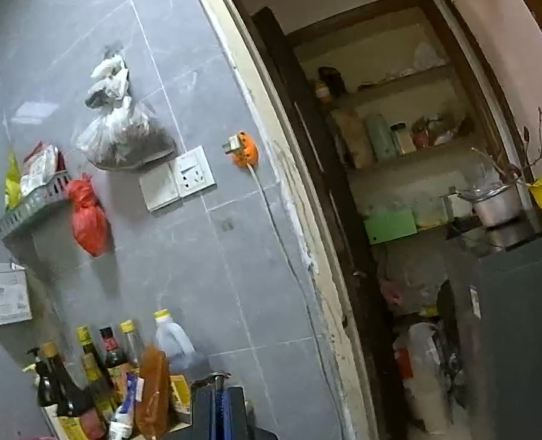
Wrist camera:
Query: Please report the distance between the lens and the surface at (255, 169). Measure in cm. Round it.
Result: 72 cm
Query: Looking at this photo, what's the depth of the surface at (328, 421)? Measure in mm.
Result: 698 mm
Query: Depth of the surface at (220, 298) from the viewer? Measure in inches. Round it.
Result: 30 in
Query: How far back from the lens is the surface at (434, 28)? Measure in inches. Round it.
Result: 66 in
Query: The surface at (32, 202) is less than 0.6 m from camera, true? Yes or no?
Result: No
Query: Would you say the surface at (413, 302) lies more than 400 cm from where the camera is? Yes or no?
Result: No
